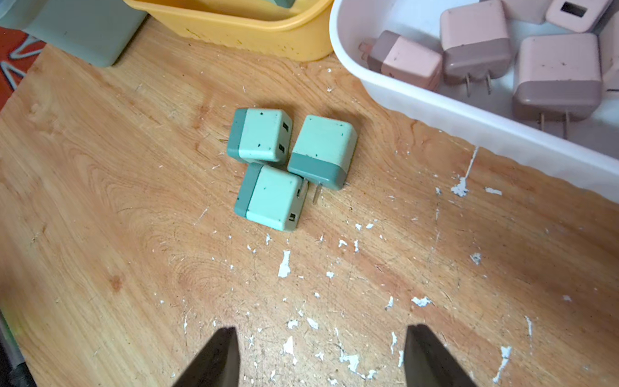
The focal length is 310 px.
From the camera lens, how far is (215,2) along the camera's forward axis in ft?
1.09

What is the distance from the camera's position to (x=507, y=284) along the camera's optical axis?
7.57 inches

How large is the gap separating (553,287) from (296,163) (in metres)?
0.18

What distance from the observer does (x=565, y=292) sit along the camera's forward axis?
18.1 cm

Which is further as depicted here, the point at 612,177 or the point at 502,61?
the point at 502,61

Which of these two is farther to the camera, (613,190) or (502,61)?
(502,61)

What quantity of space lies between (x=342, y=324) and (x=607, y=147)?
20.1cm

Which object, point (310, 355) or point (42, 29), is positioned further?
point (42, 29)

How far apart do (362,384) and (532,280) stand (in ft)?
0.41

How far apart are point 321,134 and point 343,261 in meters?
0.09

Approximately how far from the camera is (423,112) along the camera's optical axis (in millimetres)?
191

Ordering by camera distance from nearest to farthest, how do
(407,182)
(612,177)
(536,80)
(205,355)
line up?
(205,355)
(612,177)
(536,80)
(407,182)

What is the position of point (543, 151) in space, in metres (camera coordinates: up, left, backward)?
(0.020, -0.118, -0.150)

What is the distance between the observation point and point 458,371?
3.03 inches

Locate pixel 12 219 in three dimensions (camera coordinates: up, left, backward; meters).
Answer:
(-0.028, 0.354, -0.385)

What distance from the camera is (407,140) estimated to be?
0.23 meters

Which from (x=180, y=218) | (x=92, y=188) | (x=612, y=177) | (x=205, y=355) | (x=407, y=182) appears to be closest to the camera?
(x=205, y=355)

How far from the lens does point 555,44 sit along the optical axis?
179mm

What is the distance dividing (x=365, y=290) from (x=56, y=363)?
0.30 metres

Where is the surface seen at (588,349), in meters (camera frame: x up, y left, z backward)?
(-0.080, -0.156, -0.173)

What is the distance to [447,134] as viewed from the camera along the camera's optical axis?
0.727 ft

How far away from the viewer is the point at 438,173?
0.22 metres

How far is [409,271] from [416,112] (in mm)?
101
